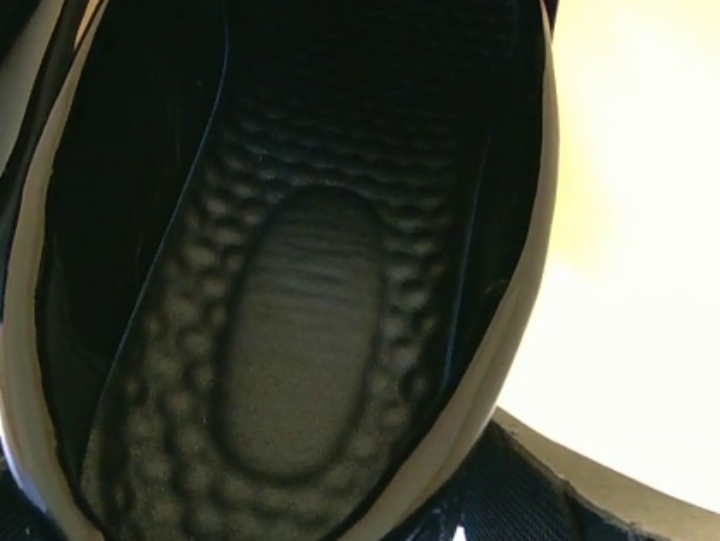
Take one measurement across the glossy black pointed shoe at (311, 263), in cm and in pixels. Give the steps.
True span ~ 9.1 cm
Edges: (20, 219), (533, 298)
Span in pixels = sqrt((533 - 20)**2 + (298 - 219)**2) = 519 px
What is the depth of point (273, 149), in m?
0.166
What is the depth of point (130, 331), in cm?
14.1
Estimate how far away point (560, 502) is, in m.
0.084
